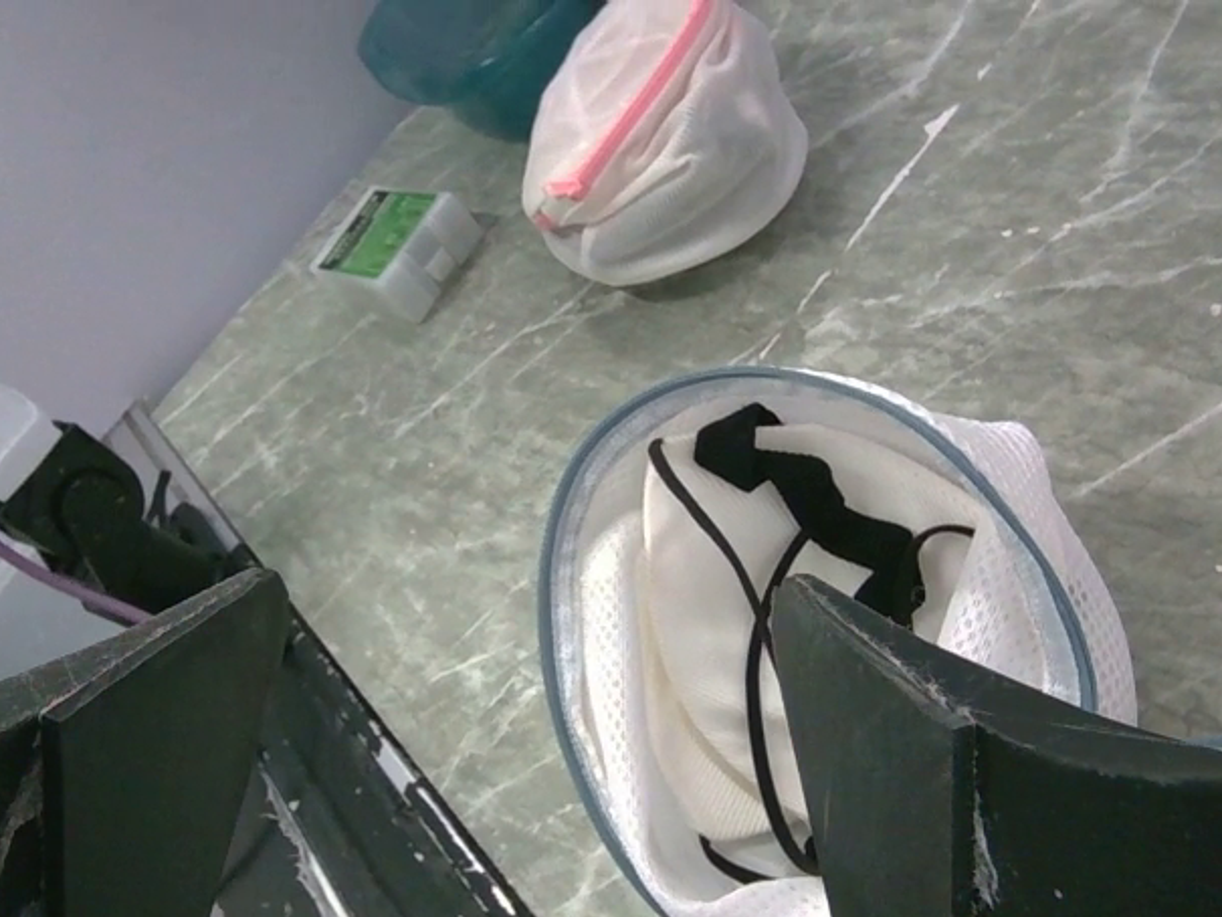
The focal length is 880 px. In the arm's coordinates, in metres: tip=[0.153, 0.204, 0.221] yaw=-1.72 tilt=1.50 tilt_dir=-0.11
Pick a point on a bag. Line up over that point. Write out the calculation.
Bag: pixel (669, 140)
Spot straight below the gripper: (878, 847)
Offset right in the image ≈ -0.012 m
Offset up in the image ≈ 0.299 m
Image right, in the arm's axes = (cos(yaw), sin(yaw)) = (cos(-1.72), sin(-1.72)) = (-0.149, -0.989)
Image up, in the arm's axes = (-sin(yaw), cos(yaw)) = (0.989, -0.149)
Move = offset right × image right + offset up × image up = -0.012 × (-0.149, -0.989) + 0.299 × (0.989, -0.149) = (0.297, -0.033) m
Target = tip + move = (0.153, 0.204) + (0.297, -0.033) = (0.450, 0.171) m
Distance to move = √(0.297² + (-0.033)²) = 0.299 m
Already lined up (within 0.02 m)? 0.299 ≥ 0.02, so no
